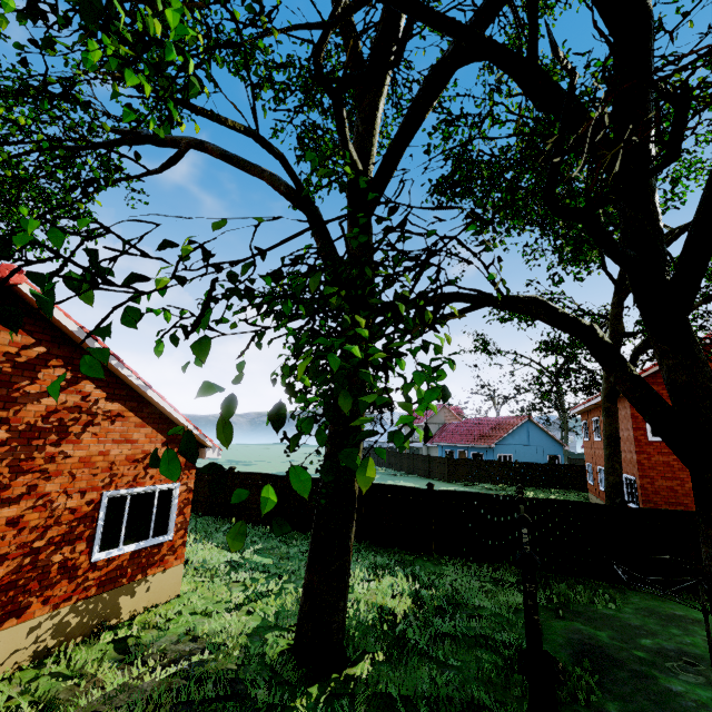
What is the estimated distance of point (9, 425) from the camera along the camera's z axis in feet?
21.1

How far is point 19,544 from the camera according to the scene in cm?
648

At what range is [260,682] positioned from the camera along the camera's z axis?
20.3 ft

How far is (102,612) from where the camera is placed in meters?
7.70

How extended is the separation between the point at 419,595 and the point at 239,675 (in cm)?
525

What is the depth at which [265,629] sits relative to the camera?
797 centimetres

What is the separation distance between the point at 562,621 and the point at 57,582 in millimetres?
11250

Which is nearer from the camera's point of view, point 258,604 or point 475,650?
point 475,650

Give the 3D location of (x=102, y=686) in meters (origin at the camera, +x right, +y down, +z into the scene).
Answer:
(-4.29, 5.61, 6.03)

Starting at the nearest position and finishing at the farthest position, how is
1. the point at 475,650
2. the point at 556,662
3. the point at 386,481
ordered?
1. the point at 556,662
2. the point at 475,650
3. the point at 386,481

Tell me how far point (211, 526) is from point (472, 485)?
990 inches

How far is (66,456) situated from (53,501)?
84 centimetres

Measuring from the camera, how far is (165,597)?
9.05m

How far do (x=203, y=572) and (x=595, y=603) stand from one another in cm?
1119

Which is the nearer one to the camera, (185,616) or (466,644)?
(466,644)

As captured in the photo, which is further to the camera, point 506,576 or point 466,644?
point 506,576

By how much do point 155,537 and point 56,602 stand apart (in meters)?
2.15

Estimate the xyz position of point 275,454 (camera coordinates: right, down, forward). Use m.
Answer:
(-16.79, 20.50, 74.12)

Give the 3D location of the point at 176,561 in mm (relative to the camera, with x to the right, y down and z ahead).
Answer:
(-4747, 5423, 9406)

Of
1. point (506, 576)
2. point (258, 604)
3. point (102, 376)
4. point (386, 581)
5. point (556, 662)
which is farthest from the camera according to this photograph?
point (506, 576)

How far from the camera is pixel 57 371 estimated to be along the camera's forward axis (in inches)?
282

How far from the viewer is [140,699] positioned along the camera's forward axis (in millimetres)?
5688

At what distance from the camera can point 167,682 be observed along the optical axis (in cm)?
594
